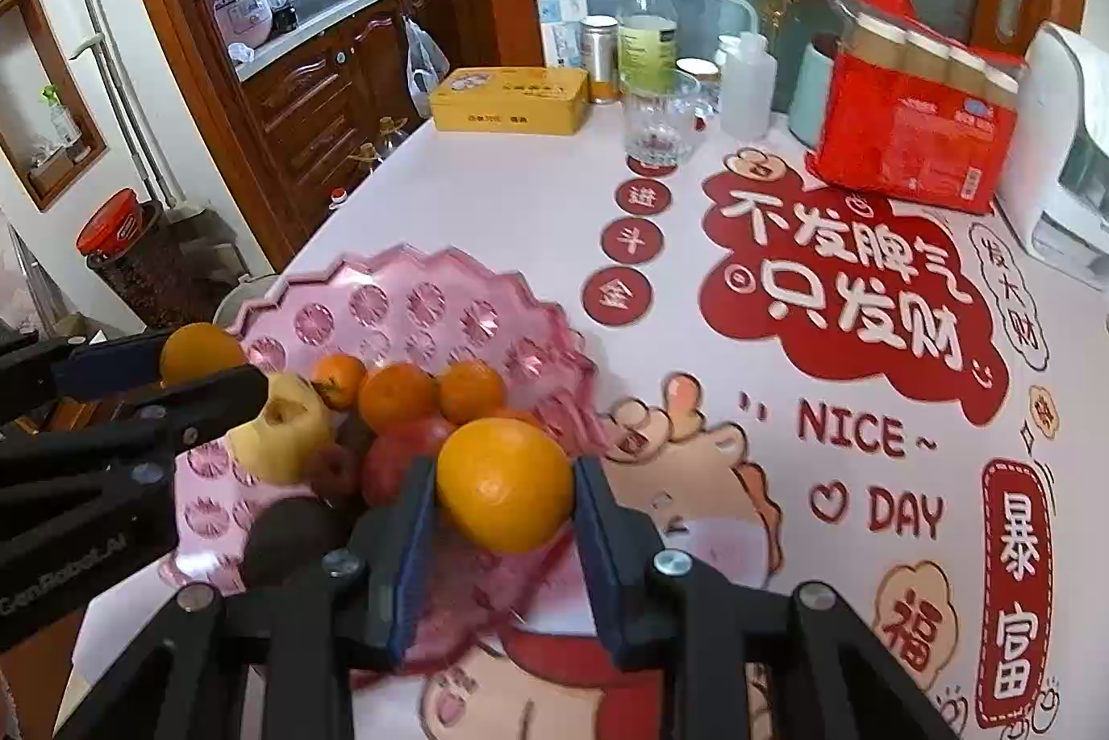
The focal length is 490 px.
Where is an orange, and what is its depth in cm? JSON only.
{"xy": [504, 482], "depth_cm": 10.5}
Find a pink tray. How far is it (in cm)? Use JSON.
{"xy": [432, 311], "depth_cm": 33.2}
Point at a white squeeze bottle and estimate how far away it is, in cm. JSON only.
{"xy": [751, 70], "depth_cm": 44.1}
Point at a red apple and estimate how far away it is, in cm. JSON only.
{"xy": [392, 453], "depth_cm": 24.1}
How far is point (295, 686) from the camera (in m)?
0.05
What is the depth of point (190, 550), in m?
0.22
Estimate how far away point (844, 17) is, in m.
0.31
